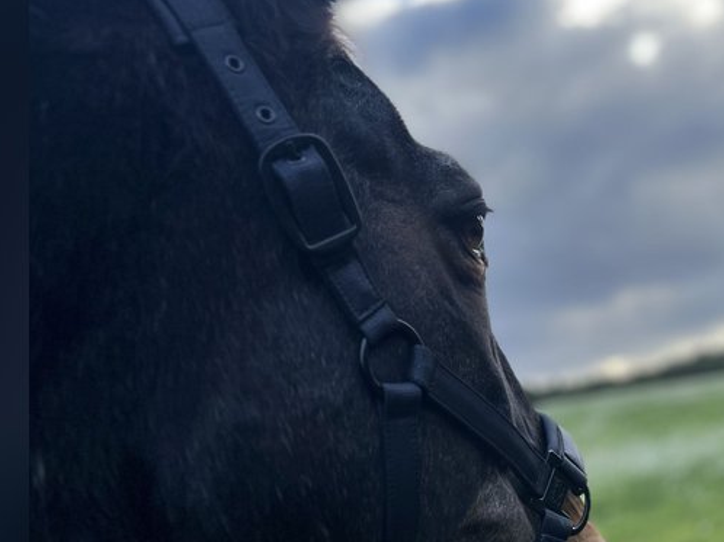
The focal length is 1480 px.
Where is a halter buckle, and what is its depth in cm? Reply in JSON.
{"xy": [310, 193], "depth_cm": 73.5}
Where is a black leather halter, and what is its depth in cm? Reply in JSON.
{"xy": [381, 327], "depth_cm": 76.0}
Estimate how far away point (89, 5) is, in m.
0.731
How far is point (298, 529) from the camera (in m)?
0.760
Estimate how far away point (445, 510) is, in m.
0.798
